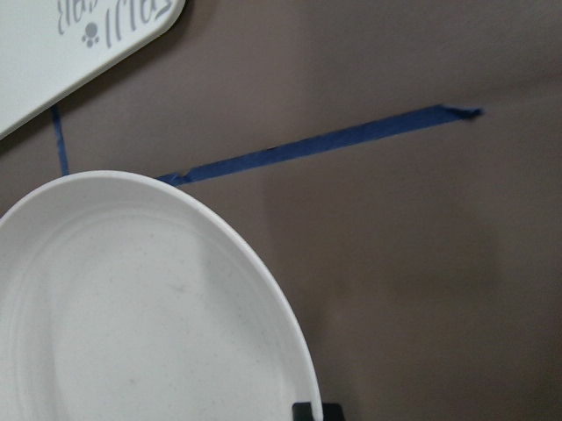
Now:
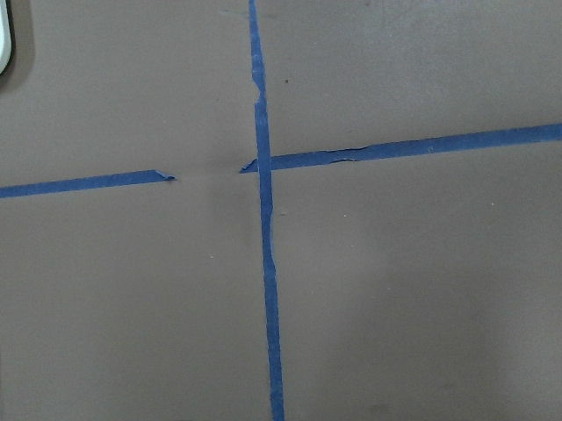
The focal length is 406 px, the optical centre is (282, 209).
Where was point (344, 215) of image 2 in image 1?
out of view
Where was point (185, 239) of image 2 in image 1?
[514, 208]
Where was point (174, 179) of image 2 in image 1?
[479, 113]
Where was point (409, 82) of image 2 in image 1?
out of view
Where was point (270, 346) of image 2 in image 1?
out of view
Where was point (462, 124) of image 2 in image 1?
out of view
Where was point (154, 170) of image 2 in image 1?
[441, 105]
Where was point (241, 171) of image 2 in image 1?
out of view
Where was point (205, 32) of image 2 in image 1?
out of view
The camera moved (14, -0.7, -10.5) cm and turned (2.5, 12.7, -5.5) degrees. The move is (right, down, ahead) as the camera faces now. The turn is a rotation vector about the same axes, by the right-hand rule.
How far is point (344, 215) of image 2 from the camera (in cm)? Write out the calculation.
Same point in image 1: out of view, so can't triangulate
Estimated depth ≈ 28.3 cm
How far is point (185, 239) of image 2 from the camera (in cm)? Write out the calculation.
Same point in image 1: (514, 208)
Lens distortion: small
Corrected for the turn = (514, 208) rotated by (-2.5, -12.7, 5.5) degrees = (405, 241)
Disparity in x = 405 - 185 = 220 px
Pixels from centre = 405 - 282 = 123 px
Depth = (focal length × move right - pixels from centre × move ahead) / disparity = (406 × 14 - 123 × (-10.5)) / 220 = (5684 - (-1291.5)) / 220 = 6975.5 / 220 = 31.7 cm
